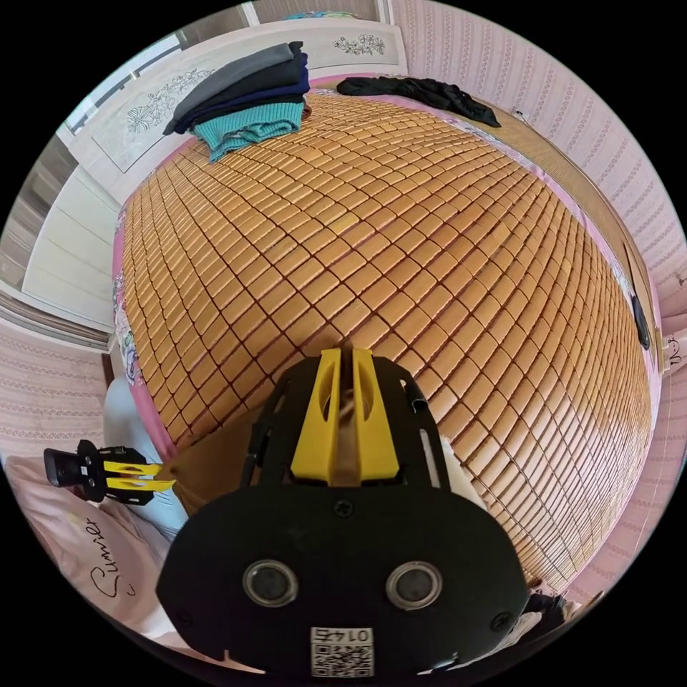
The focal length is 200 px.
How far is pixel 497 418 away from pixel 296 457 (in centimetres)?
18.8

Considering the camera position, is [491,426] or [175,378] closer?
[491,426]

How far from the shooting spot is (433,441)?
65mm

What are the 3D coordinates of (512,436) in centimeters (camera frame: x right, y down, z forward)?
(16.6, 8.7, 14.6)

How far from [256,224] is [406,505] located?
28.6 cm

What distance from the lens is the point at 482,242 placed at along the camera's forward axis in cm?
18.6

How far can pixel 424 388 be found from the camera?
0.534 ft

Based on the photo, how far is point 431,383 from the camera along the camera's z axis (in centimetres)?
16.4

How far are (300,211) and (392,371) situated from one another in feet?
0.746

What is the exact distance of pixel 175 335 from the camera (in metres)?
0.190

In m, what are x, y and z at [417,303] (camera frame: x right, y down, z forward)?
(0.070, -0.045, 0.184)

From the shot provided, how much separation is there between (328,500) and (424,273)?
20.3 cm

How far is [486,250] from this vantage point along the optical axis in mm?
184

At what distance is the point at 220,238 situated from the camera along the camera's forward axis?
0.681 ft

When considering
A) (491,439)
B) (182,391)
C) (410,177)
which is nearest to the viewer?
(491,439)

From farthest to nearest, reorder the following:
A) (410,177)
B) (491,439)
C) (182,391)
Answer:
(410,177)
(182,391)
(491,439)

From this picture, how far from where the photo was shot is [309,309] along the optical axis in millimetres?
184

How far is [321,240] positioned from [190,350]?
18.9cm

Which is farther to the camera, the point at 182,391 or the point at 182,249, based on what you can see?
the point at 182,249

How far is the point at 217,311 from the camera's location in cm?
18.9

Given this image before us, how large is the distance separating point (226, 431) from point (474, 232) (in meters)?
0.350

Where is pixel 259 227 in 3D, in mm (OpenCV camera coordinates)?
(-104, -148, 206)
